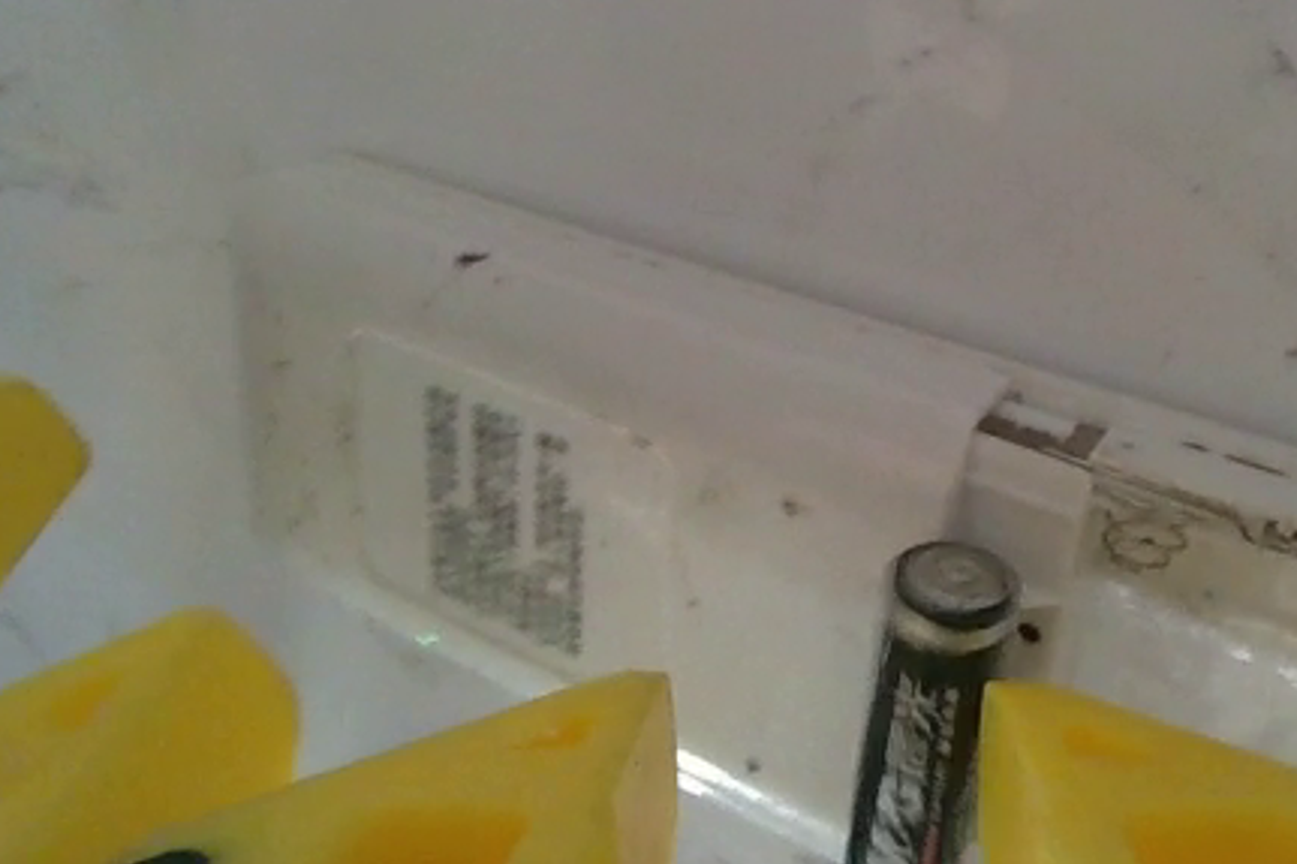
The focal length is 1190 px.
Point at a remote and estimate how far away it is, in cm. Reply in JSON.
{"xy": [699, 453], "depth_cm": 10.7}
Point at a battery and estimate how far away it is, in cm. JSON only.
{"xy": [919, 751], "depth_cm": 9.3}
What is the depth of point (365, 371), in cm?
12.5
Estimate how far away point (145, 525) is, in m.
0.188
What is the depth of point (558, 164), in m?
0.129
